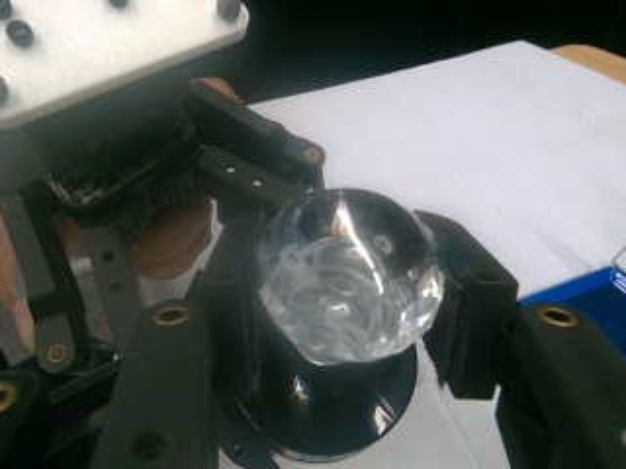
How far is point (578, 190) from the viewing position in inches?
12.27

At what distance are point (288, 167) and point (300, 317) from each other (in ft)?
0.370

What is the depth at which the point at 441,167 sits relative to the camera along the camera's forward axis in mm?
343

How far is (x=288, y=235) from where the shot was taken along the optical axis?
3.47 inches

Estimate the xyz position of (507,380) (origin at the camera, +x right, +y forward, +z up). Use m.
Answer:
(0.033, 0.071, -0.024)

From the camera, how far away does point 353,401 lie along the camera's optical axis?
9.9 cm

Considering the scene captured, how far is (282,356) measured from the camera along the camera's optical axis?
94 mm

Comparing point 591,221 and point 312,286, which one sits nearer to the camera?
point 312,286

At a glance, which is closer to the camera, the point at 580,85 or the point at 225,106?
the point at 225,106

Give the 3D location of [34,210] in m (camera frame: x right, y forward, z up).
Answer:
(-0.101, 0.151, 0.009)

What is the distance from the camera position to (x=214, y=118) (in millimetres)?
181

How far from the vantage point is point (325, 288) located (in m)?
0.080

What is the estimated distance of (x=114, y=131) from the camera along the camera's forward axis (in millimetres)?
160

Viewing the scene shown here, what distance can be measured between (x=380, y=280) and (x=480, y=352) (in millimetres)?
22

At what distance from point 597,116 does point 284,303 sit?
1.366ft

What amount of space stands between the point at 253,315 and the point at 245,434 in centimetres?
3.6

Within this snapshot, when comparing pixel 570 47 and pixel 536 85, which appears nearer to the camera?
pixel 536 85
